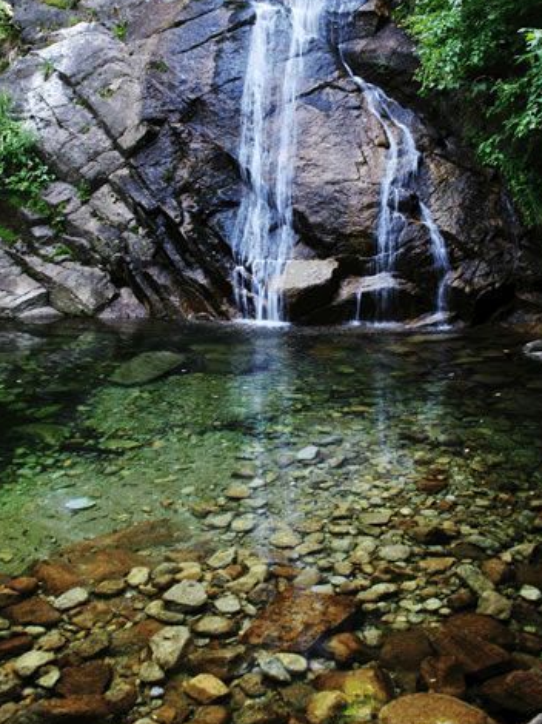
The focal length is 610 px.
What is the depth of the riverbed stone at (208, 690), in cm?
232.4
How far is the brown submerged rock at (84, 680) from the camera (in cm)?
236.3
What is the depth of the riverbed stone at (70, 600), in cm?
286.7
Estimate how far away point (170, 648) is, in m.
2.557
